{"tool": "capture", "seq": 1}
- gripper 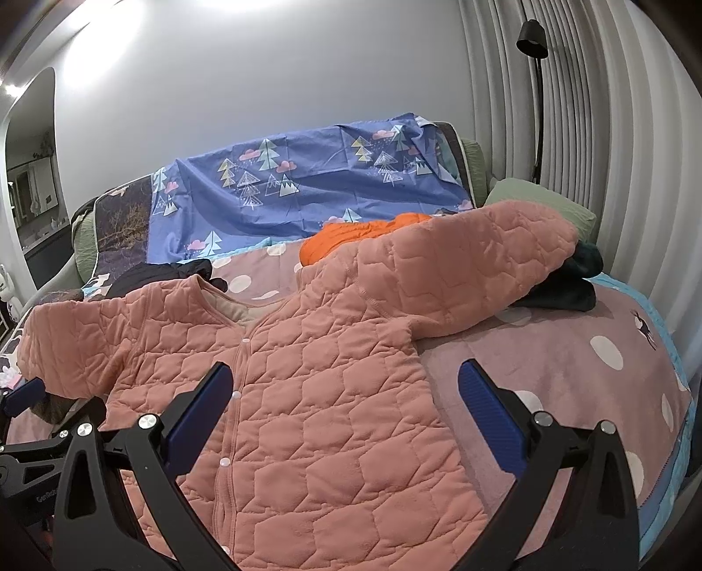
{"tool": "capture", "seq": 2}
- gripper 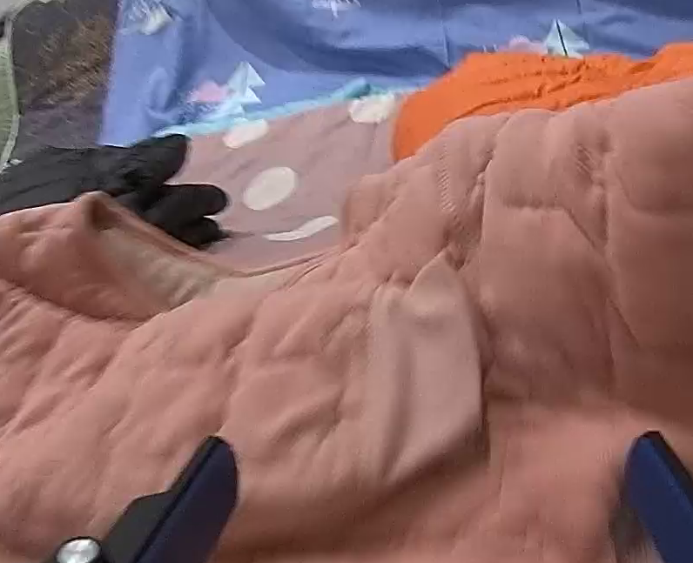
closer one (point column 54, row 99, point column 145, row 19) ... point column 145, row 19
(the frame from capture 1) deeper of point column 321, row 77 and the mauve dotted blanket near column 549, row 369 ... point column 321, row 77
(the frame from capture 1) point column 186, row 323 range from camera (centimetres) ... 37.7
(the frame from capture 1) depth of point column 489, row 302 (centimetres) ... 32.7
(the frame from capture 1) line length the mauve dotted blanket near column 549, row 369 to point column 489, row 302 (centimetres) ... 12.4
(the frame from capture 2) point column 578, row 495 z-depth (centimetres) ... 14.8
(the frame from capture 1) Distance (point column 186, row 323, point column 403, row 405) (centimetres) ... 34.6
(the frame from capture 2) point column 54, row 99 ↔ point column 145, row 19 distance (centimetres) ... 37.2
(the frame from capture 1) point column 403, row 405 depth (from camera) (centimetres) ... 23.9
